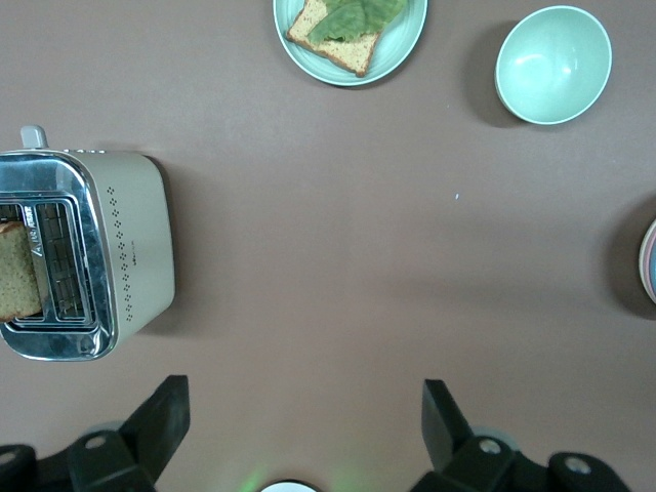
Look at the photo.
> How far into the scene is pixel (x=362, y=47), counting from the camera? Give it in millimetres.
Approximately 517 mm.
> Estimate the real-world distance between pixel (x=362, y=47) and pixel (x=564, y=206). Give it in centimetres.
Approximately 35.7 cm.
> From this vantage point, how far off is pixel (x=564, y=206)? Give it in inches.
Approximately 22.1 in.
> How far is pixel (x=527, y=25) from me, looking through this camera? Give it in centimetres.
Approximately 48.2 cm.
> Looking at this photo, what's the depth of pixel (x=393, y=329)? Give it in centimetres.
Approximately 62.0 cm.
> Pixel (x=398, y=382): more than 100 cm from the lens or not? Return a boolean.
False
